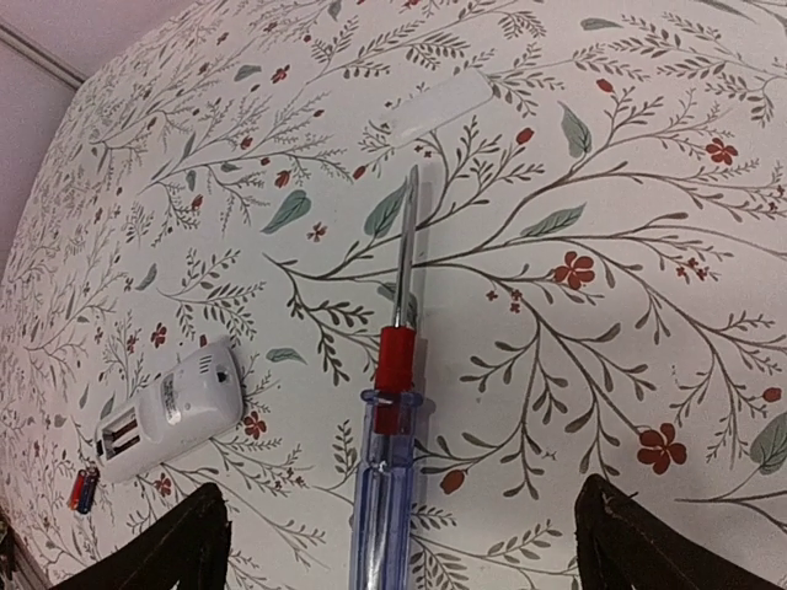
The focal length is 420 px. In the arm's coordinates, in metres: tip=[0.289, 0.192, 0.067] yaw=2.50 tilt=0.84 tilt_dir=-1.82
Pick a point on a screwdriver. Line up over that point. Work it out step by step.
Screwdriver: pixel (384, 482)
Spot straight below the gripper: (466, 477)
Gap right in the image ~ -0.026 m
Gap up in the image ~ -0.001 m
Image right, in the arm's axes = (cos(yaw), sin(yaw)) = (cos(2.50), sin(2.50)) = (-0.801, 0.598)
Image up, in the arm's axes = (-sin(yaw), cos(yaw)) = (-0.598, -0.801)
Move = gap right * image right + gap up * image up = -0.026 * (-0.801, 0.598) + (-0.001) * (-0.598, -0.801) = (0.021, -0.015) m
Target = tip + move = (0.289, 0.192) + (0.021, -0.015) = (0.310, 0.177) m
Distance to move = sqrt(0.021**2 + (-0.015)**2) = 0.026 m
Lined up to begin with (within 0.02 m)? 0.026 >= 0.02, so no
